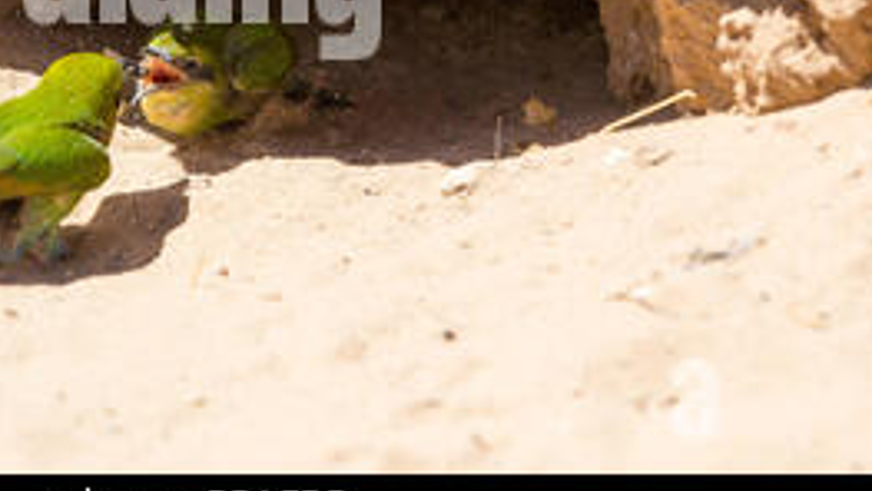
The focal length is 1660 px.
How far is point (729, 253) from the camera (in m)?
2.932
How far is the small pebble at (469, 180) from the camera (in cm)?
382.7
